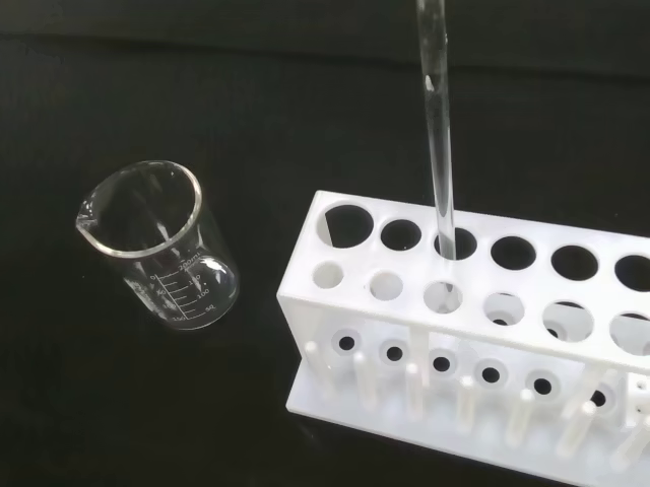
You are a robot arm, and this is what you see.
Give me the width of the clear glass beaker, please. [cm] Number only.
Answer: 6
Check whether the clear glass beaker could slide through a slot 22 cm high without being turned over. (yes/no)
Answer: yes
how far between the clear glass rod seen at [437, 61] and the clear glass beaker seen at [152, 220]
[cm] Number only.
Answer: 25
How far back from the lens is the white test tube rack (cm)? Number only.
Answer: 36
